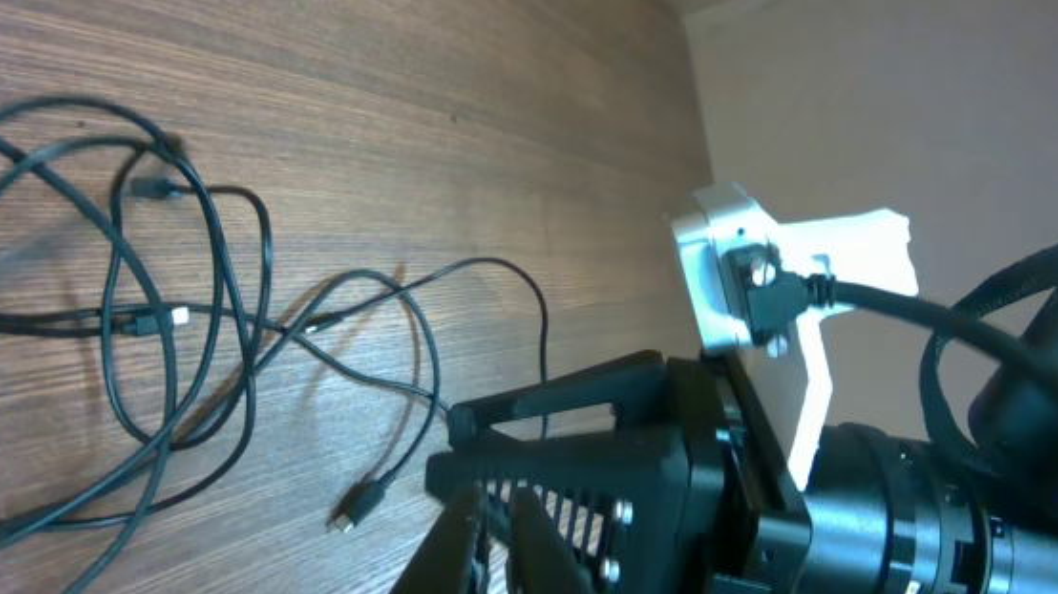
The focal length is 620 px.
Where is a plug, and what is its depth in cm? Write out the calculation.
Position in the image: (369, 493)
Endpoints: (335, 525), (378, 482)
Apparent size = sqrt((378 - 335)**2 + (525 - 482)**2) = 61 px
Real size ~ 3.1 cm
Depth = focal length * real size / apparent size = 620 * 3.1 / 61 = 31.5 cm
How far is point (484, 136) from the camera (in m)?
0.472
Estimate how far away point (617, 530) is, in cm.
16.9
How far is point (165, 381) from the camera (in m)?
0.264
